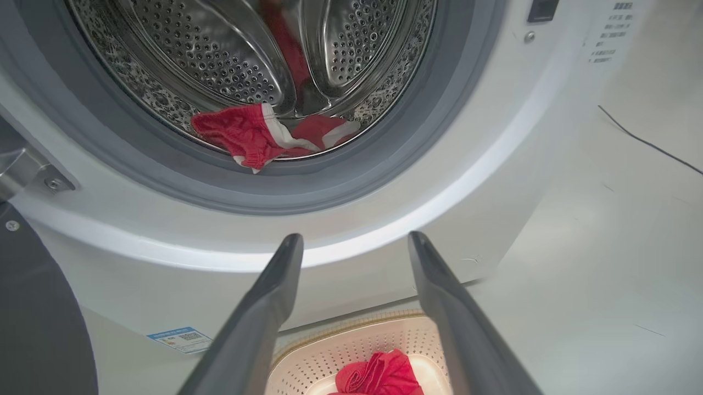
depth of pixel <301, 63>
19.3in
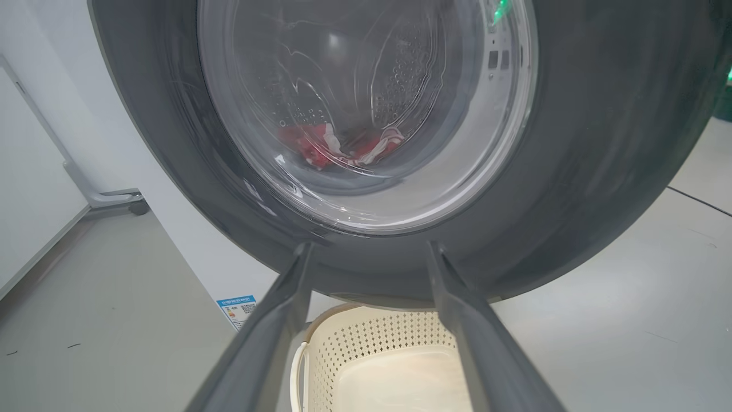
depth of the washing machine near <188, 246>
15.4in
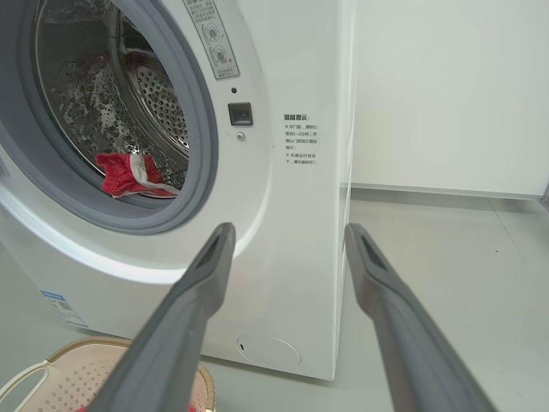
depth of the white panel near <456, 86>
26.3in
